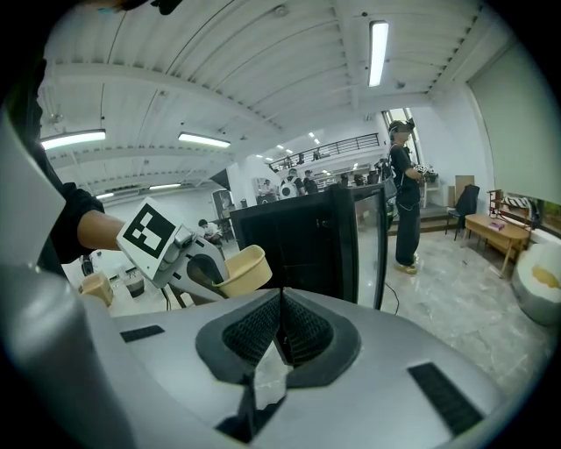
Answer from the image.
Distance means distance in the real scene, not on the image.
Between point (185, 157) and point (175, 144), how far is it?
Approximately 2.6 feet
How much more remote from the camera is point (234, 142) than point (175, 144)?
Approximately 2.8 feet
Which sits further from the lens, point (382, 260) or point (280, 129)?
Point (280, 129)
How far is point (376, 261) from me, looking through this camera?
Approximately 1.8 feet
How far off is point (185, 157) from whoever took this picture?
Approximately 10.2 feet
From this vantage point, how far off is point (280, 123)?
Approximately 9.2 feet
